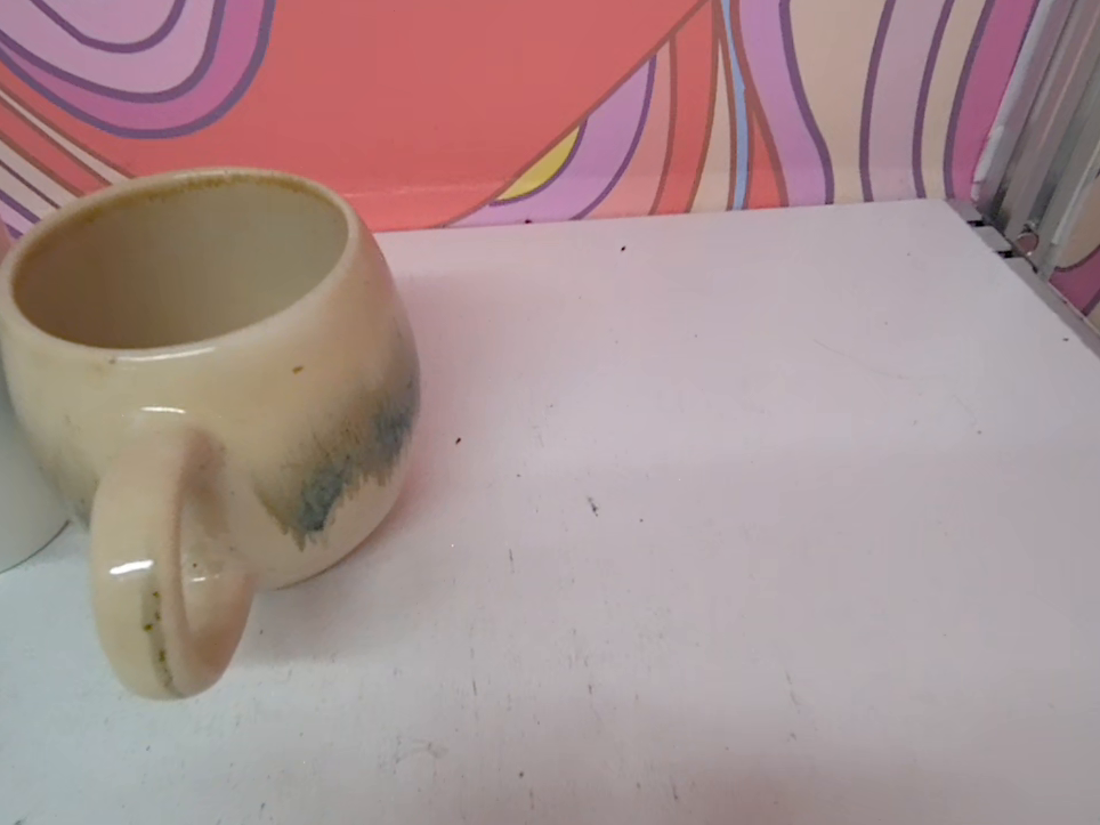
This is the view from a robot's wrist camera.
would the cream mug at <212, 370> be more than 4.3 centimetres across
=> yes
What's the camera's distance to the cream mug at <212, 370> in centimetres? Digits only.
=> 16.0
